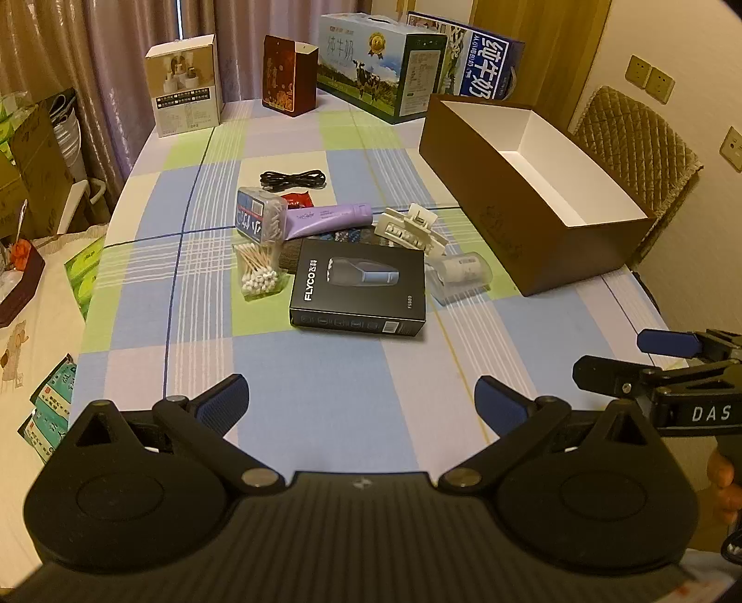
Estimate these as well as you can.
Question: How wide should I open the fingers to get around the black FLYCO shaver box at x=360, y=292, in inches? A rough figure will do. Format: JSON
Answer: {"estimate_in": 3}

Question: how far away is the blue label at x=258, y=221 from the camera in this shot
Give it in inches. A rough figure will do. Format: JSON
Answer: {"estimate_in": 15}

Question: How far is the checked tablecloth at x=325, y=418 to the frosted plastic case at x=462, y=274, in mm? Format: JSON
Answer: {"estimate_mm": 213}

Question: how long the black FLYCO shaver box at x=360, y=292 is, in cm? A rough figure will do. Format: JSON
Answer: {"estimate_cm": 12}

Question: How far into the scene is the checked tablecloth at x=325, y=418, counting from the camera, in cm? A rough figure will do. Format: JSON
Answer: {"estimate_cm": 29}

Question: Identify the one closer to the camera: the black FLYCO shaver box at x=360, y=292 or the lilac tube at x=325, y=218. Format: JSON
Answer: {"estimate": "black FLYCO shaver box"}

